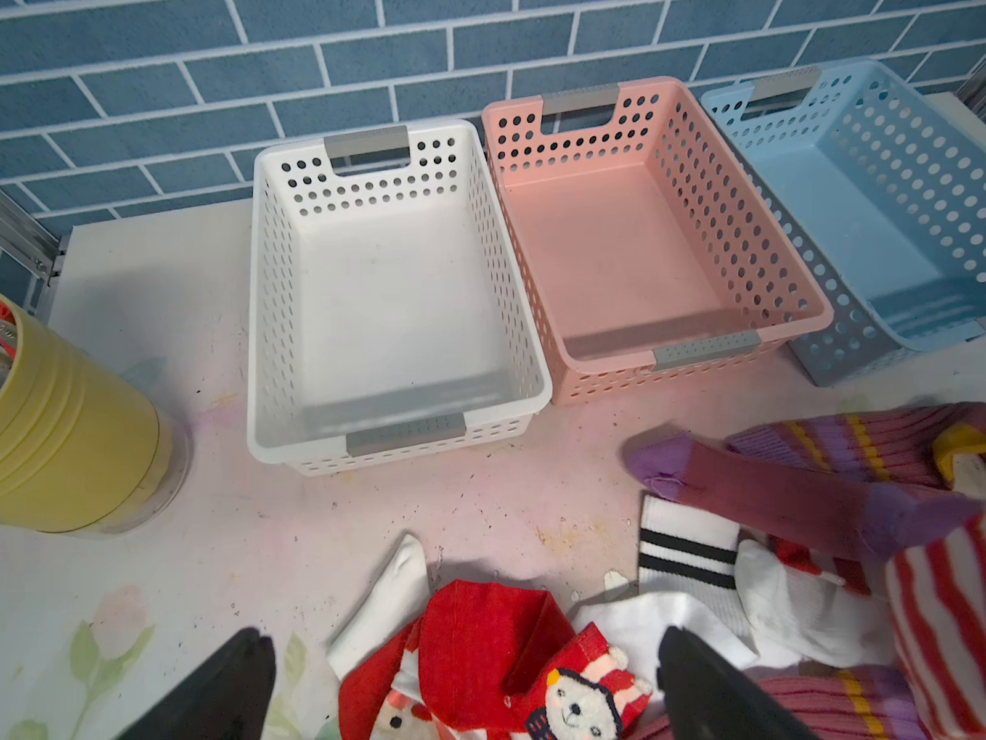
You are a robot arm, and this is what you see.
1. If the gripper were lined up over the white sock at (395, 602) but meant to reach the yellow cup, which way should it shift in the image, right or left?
left
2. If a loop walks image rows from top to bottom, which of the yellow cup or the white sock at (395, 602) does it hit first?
the yellow cup
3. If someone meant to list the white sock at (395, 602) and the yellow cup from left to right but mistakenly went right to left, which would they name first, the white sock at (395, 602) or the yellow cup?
the white sock
